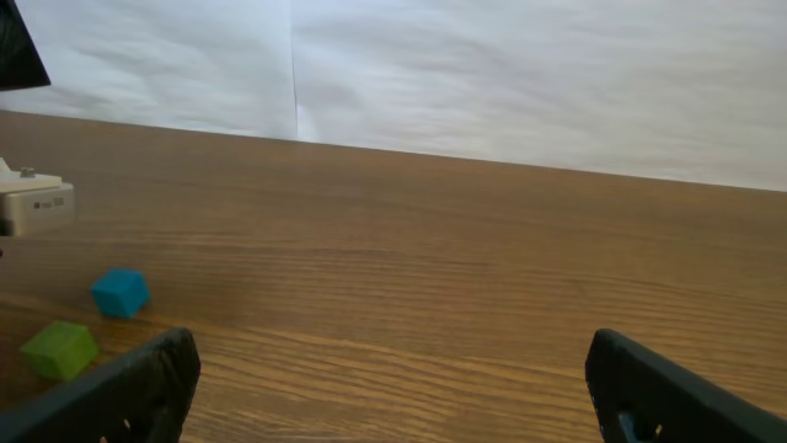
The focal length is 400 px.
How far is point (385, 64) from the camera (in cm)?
57.0
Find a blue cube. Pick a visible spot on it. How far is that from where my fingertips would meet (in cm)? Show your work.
Where the fingertips would meet: pixel (393, 349), depth ≈ 9.9 cm
Blue cube: pixel (118, 293), depth ≈ 31.2 cm
Ahead = object depth - fingertip depth = 31.2 - 9.9 = 21.3 cm
Right of the fingertips ≈ -21.4 cm
Down from the fingertips ≈ 2.2 cm
Straight-line distance = sqrt(ahead^2 + right^2 + down^2) = sqrt(21.3^2 + (-21.4)^2 + 2.2^2) = 30.3 cm
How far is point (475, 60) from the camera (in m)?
0.55
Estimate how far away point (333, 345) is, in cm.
30.9
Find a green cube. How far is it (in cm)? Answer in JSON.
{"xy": [60, 351], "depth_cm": 25.8}
